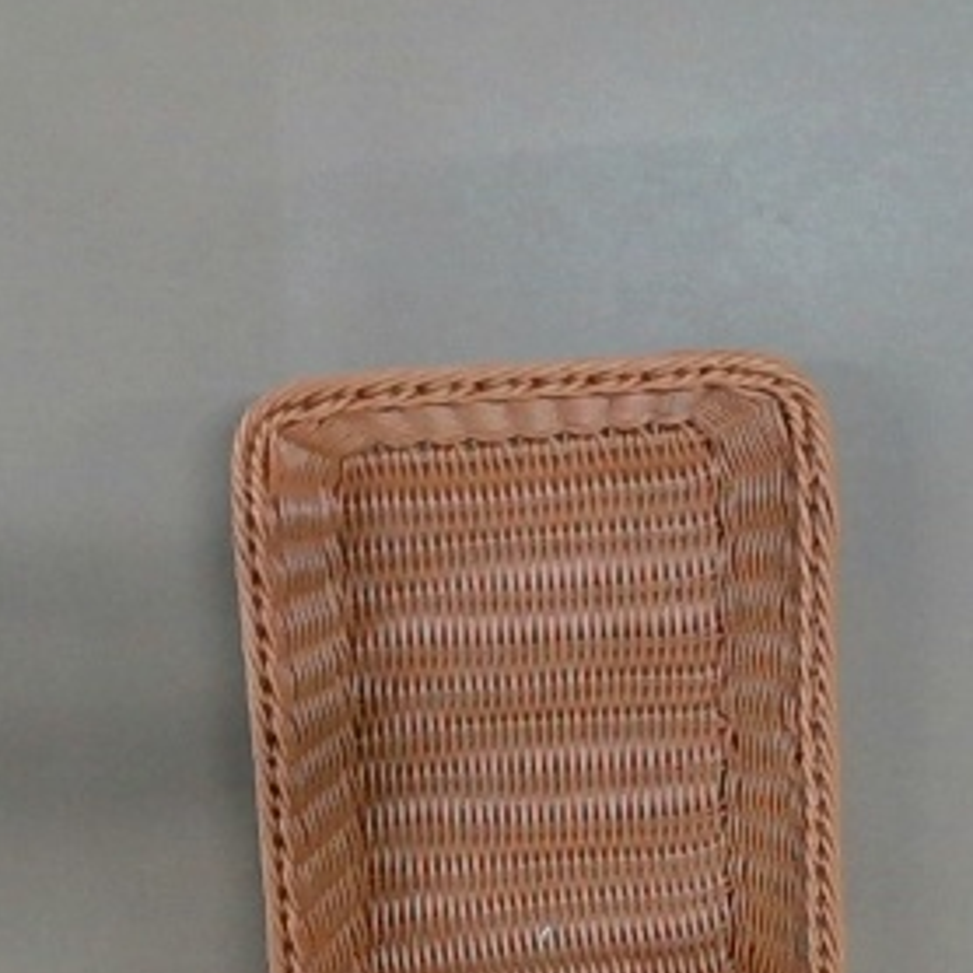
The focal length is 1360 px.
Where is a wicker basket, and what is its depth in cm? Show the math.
Location: (547, 740)
Opposite edges: (257, 772), (838, 741)
Size in pixels = √((838 − 257)² + (772 − 741)²) = 582 px
Actual size ≈ 24.2 cm
Depth = focal length × actual size / size in pixels = 1360 × 24.2 / 582 = 56.5 cm
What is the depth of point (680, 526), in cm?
60.3
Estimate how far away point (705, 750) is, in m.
0.619
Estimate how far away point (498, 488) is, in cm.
60.3
